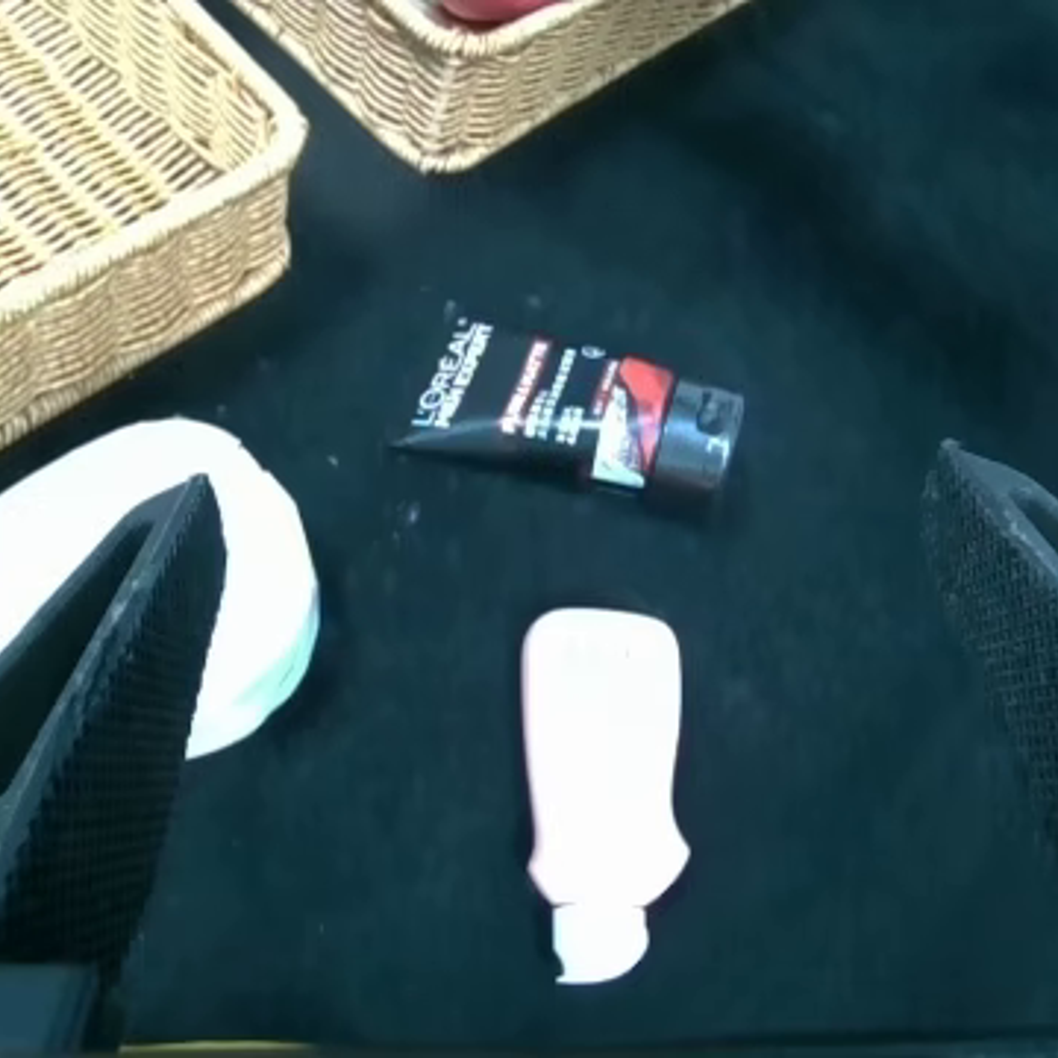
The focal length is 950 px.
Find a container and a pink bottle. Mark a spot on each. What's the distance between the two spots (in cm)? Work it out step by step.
Container: at (265, 589), depth ≈ 29.1 cm
Pink bottle: at (601, 747), depth ≈ 30.3 cm
Gap across the image ≈ 11.6 cm
Depth gap = 30.3 - 29.1 = 1.2 cm
Total distance = √(gap across the image² + depth gap²) = √(11.6² + 1.2²) = 11.7 cm
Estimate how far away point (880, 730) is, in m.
0.361
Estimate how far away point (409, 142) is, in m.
0.422
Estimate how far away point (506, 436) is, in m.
0.355
